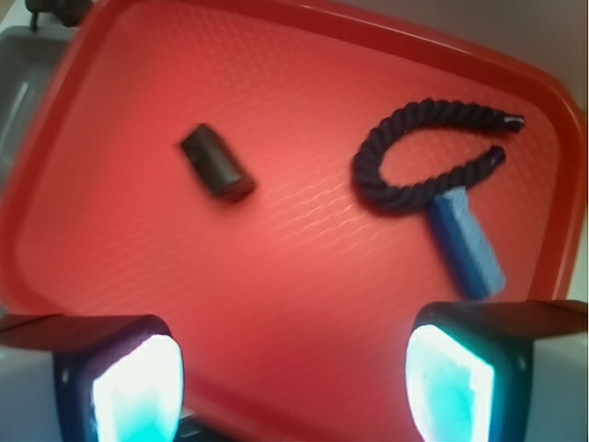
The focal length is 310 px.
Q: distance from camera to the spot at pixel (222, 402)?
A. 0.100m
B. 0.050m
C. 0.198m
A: C. 0.198m
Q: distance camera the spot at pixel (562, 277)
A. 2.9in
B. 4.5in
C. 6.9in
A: C. 6.9in
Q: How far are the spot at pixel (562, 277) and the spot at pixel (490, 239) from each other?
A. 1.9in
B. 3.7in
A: A. 1.9in
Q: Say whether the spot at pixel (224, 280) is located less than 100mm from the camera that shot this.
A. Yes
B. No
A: B. No
